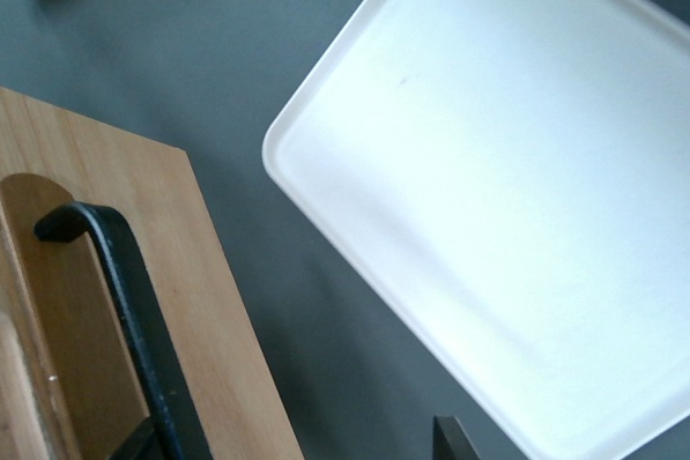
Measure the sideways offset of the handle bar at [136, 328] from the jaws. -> It's 4.7 centimetres left.
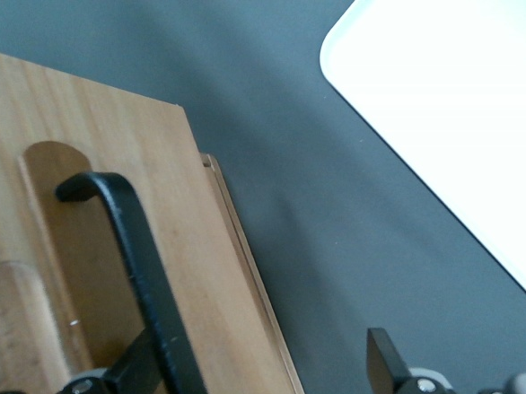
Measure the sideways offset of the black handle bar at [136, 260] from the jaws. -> It's 4.0 centimetres left.
